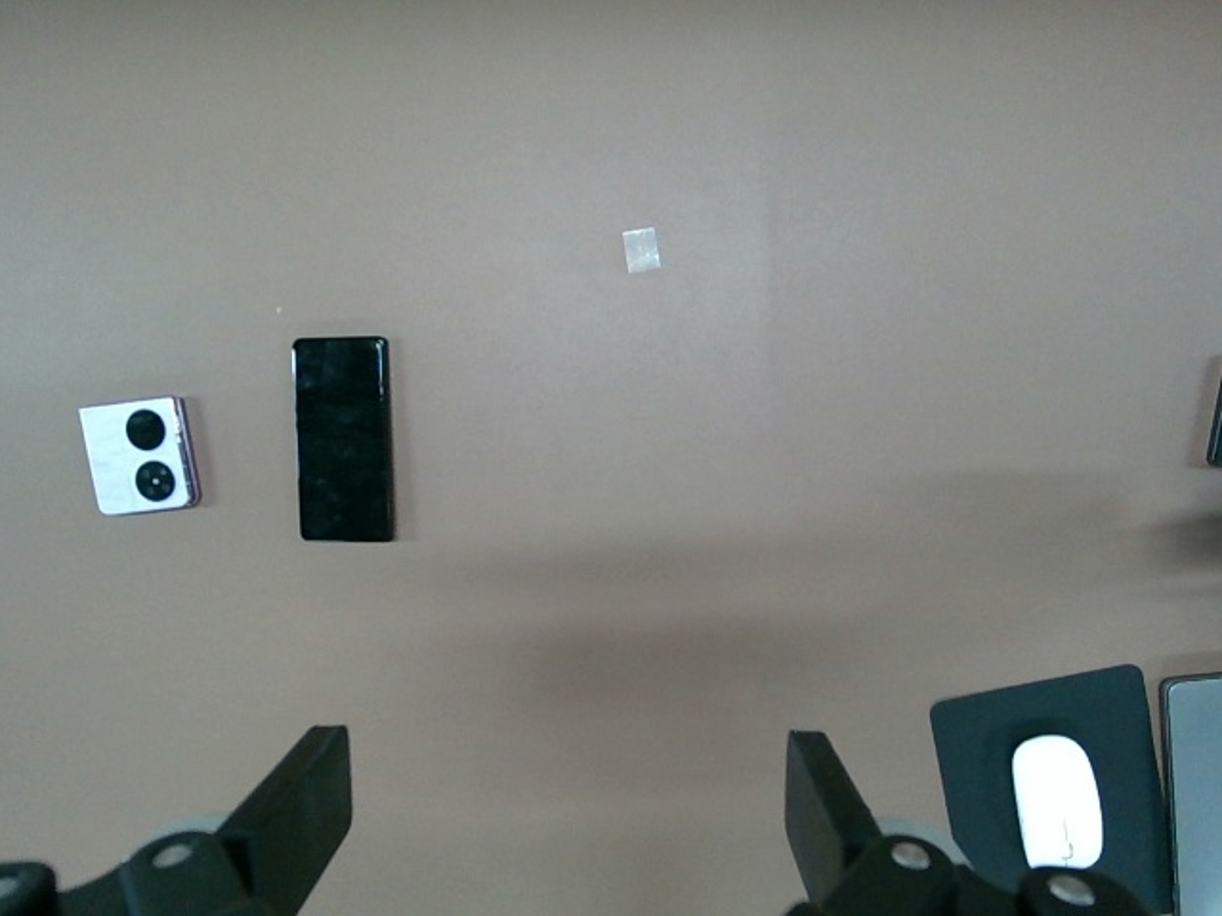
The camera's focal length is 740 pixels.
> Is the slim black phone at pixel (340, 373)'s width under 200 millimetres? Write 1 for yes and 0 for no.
1
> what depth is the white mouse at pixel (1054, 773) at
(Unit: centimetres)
Approximately 54.8 centimetres.
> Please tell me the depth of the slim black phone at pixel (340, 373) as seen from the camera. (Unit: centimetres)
Approximately 55.6 centimetres.
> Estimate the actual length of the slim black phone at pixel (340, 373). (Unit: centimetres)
Approximately 15.4 centimetres.
